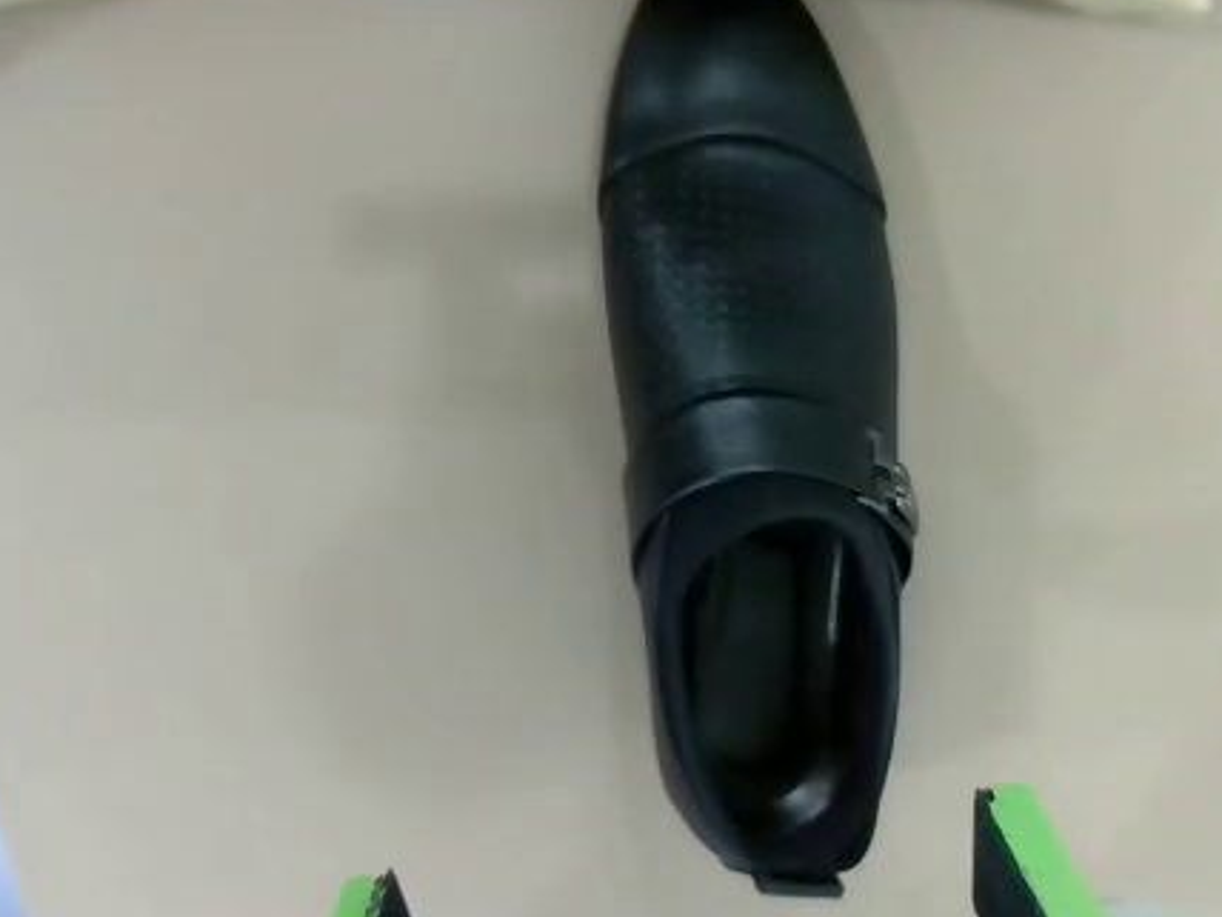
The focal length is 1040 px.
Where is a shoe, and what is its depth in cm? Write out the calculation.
Location: (743, 215)
Endpoints: (625, 432), (895, 405)
Size in the image = sqrt((895 - 625)**2 + (432 - 405)**2) = 271 px
Actual size ~ 7.8 cm
Distance from the camera = focal length * actual size / size in the image = 1040 * 7.8 / 271 = 29.9 cm
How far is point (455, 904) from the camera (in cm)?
38.4
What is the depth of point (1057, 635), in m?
0.367
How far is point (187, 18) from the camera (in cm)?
29.1
